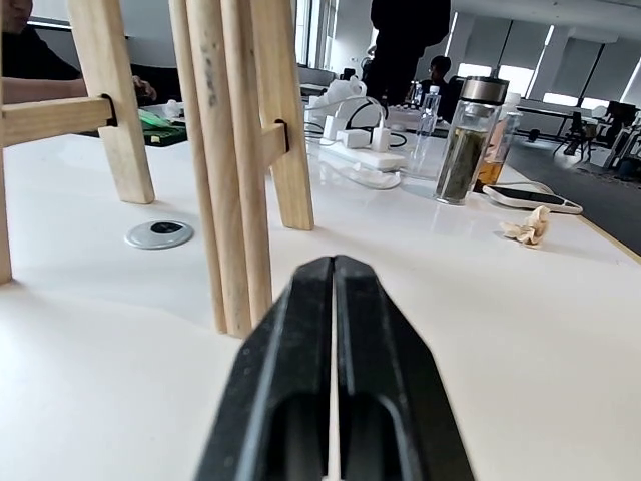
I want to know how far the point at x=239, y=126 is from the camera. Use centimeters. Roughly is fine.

Estimated at 15 cm.

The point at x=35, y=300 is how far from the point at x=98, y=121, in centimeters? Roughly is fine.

That's roughly 17 cm.

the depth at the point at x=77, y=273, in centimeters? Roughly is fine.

I'd estimate 24 cm.

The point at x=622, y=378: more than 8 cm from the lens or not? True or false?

True

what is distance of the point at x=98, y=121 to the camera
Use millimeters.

It's roughly 273 mm from the lens.

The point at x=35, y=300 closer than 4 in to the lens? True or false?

False

